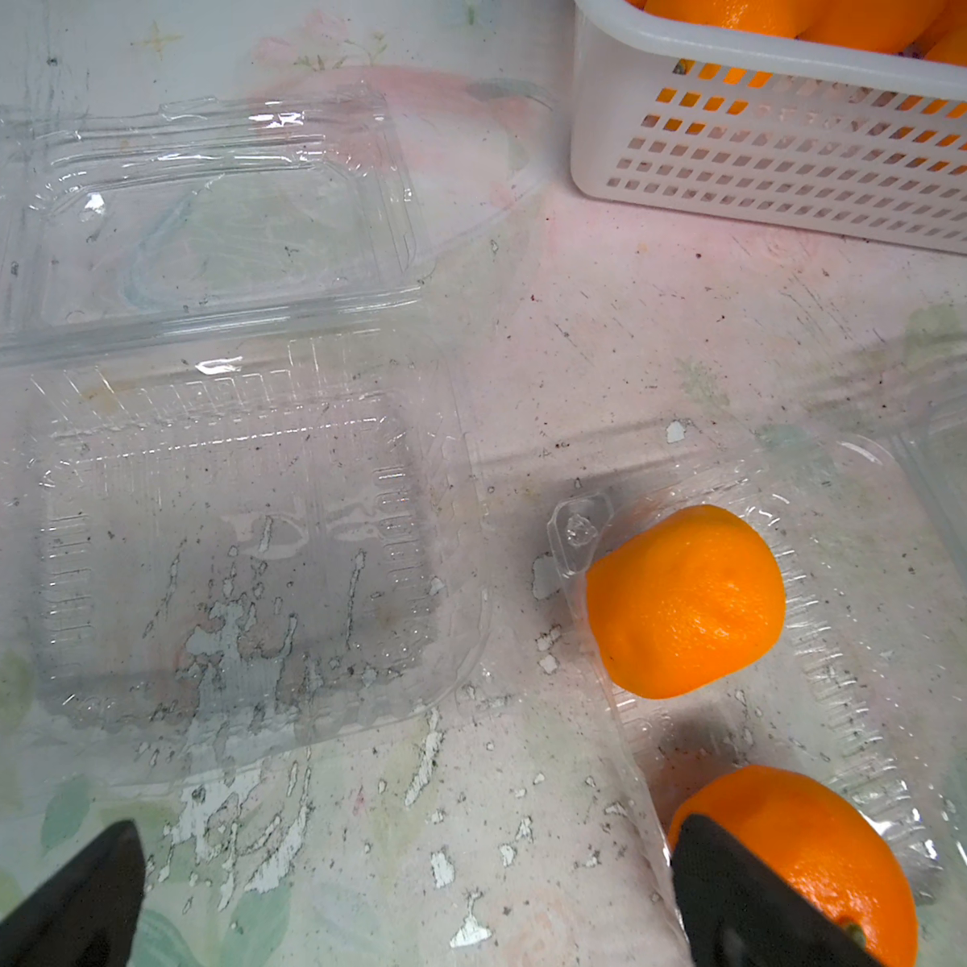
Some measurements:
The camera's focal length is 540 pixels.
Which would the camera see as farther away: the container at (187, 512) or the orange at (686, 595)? Looks like the container.
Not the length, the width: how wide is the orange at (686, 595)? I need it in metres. About 0.068 metres.
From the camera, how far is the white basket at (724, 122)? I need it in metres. 0.248 metres or so.
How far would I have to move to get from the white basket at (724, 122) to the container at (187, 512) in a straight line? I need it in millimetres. About 298 millimetres.
